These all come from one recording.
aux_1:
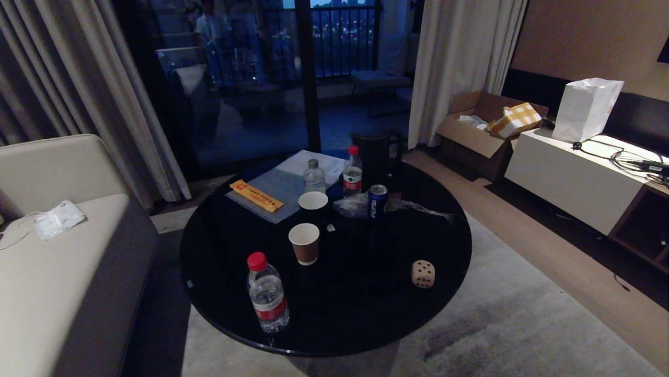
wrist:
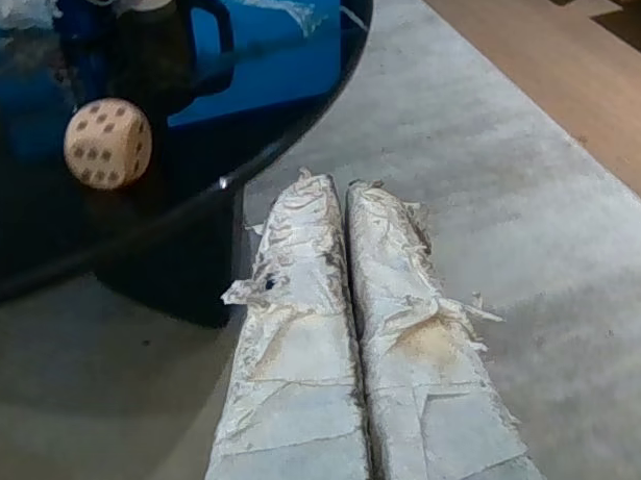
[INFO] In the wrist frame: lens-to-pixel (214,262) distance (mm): 834
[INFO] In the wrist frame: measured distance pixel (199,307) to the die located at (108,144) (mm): 464
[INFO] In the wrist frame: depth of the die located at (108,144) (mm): 488
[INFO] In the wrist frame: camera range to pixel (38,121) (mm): 584
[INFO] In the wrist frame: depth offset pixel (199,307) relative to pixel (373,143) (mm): -300
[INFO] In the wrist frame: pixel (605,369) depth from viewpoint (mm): 874
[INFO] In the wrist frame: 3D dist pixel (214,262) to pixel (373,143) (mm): 493
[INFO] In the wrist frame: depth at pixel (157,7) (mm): 726
